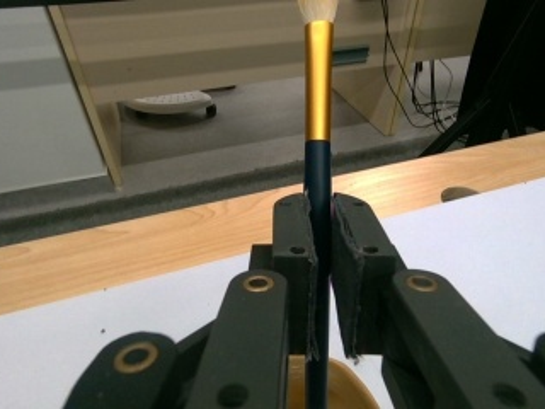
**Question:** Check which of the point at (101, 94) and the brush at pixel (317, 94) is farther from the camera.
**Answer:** The point at (101, 94).

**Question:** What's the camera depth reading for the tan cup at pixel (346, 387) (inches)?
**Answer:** Roughly 5.8 inches.

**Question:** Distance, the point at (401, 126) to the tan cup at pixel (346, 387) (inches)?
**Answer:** Roughly 66.8 inches.

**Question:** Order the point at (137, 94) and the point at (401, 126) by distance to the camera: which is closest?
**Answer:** The point at (137, 94).

